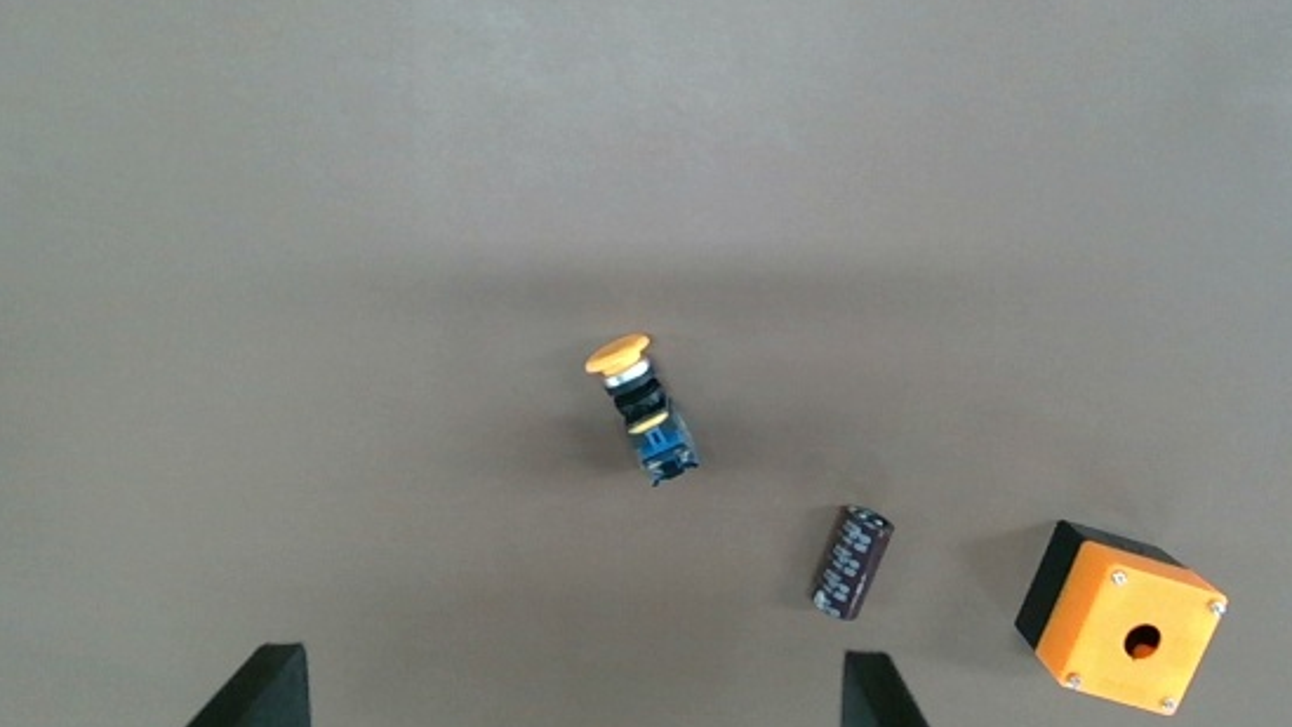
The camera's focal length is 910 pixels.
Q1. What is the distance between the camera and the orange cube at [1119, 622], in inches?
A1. 19.4 in

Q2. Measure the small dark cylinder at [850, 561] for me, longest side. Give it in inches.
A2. 2.7 in

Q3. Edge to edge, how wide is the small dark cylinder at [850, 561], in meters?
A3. 0.034 m

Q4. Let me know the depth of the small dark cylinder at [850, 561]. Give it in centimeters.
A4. 52.6 cm

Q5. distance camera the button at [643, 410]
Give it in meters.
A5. 0.500 m

